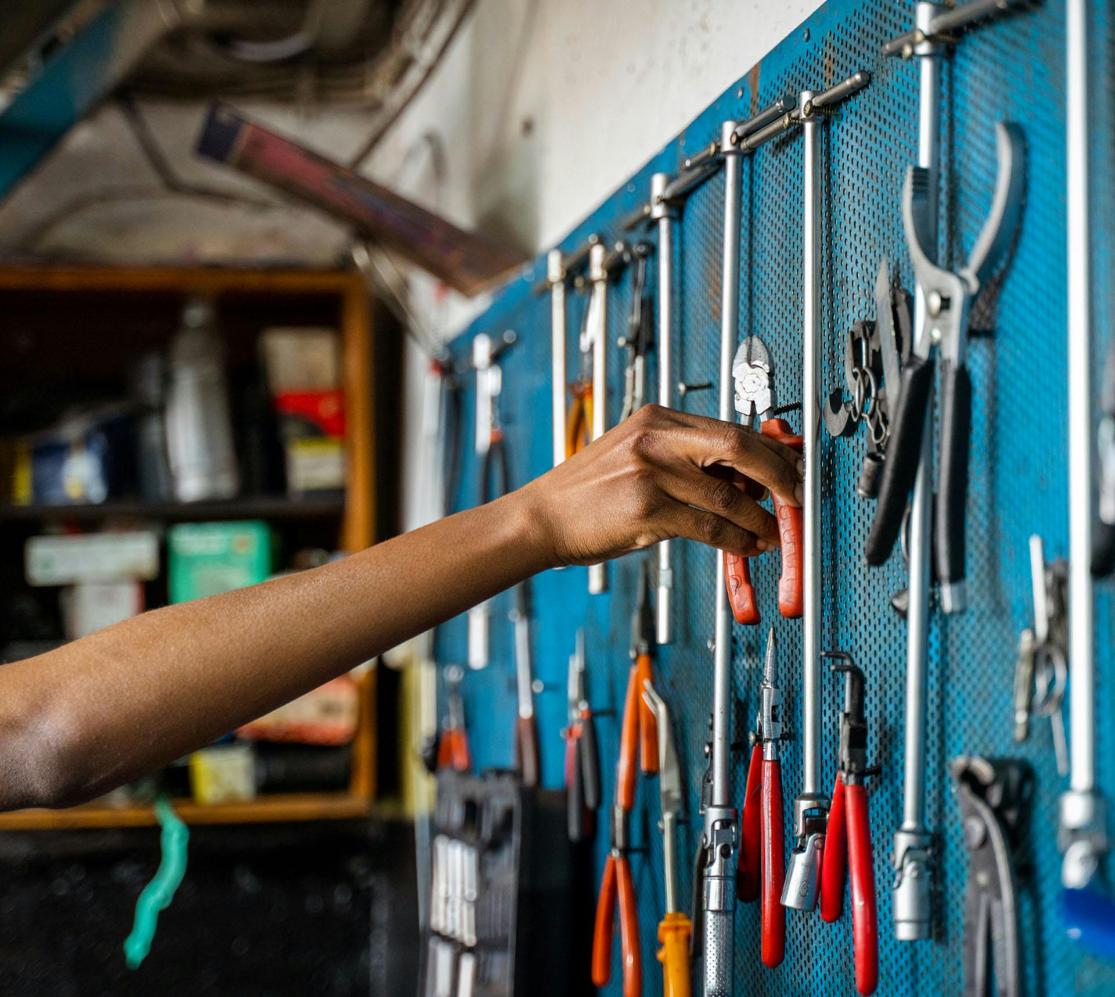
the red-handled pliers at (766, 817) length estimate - 21.5 cm
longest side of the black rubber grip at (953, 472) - 11.3 cm
